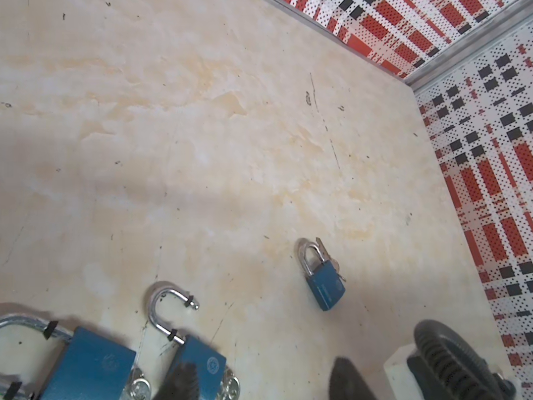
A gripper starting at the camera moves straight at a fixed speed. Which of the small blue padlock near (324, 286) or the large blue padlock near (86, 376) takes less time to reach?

the large blue padlock

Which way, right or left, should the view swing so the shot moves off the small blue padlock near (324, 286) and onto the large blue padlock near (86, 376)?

left

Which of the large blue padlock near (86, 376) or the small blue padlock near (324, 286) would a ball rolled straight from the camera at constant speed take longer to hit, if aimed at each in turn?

the small blue padlock

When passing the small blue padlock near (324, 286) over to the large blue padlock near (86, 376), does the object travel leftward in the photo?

yes

